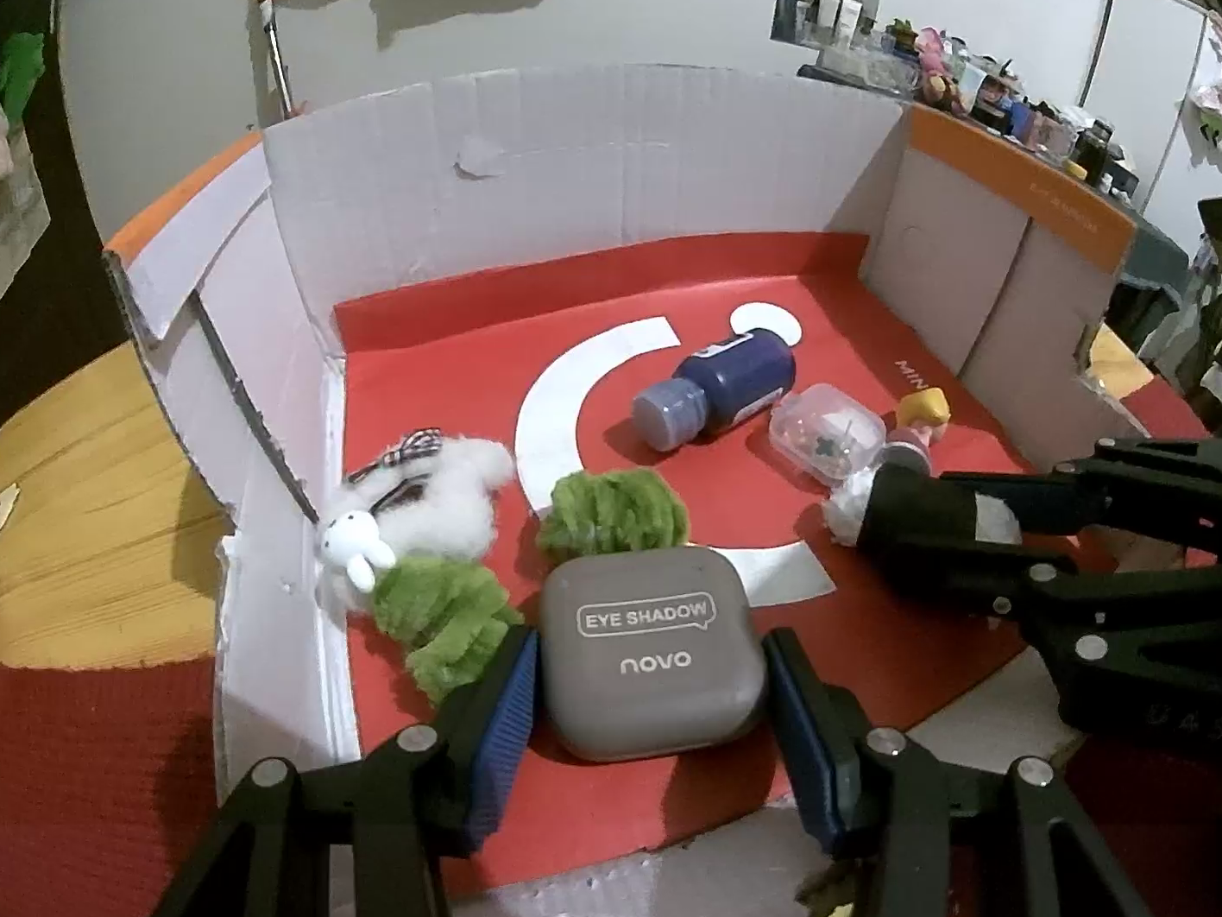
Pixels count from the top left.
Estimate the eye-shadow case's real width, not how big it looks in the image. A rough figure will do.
4 cm
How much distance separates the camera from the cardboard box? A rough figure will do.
16 cm
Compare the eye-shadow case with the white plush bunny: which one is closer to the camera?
the eye-shadow case
